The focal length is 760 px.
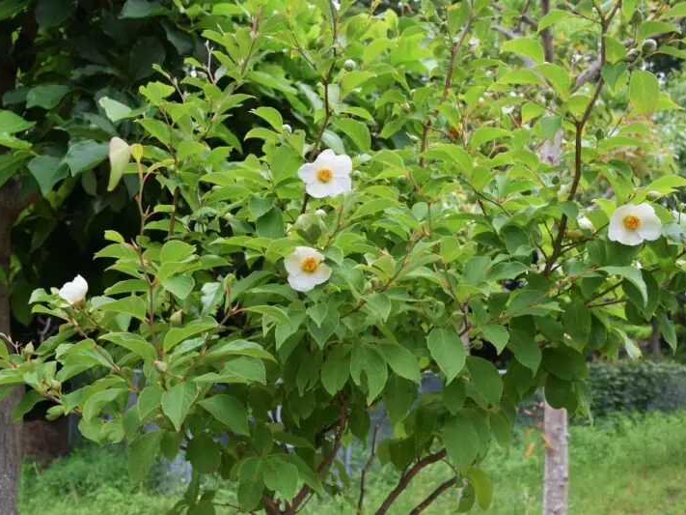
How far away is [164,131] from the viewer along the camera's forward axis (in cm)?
119

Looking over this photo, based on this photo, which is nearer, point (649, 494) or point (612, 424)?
point (649, 494)

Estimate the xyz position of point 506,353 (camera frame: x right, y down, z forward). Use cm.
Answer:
(110, 64, 508)

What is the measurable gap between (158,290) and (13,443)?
44.6 inches

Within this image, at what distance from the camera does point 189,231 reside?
132 cm

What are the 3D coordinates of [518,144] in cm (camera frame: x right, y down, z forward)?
(28, -18, 121)

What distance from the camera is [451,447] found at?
114 cm

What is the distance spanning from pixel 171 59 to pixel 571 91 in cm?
92

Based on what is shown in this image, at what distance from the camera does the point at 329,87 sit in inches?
48.7

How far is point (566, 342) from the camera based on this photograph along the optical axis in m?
1.27

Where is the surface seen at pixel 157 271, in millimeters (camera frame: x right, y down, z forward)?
(-250, 18, 1018)

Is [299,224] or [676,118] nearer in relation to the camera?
[299,224]

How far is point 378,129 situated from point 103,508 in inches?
151

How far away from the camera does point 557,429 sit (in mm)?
3075

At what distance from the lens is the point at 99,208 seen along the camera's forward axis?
160 cm

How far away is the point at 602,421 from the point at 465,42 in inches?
288

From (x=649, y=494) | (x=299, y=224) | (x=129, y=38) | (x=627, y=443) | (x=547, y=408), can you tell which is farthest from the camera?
(x=627, y=443)

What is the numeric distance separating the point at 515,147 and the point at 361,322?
401 mm

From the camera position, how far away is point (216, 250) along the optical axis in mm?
1289

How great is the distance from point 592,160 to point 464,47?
0.51 meters

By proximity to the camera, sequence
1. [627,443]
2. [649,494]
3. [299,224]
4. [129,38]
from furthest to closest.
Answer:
[627,443], [649,494], [129,38], [299,224]

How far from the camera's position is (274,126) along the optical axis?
1.20 m

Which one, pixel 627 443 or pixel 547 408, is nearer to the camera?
pixel 547 408
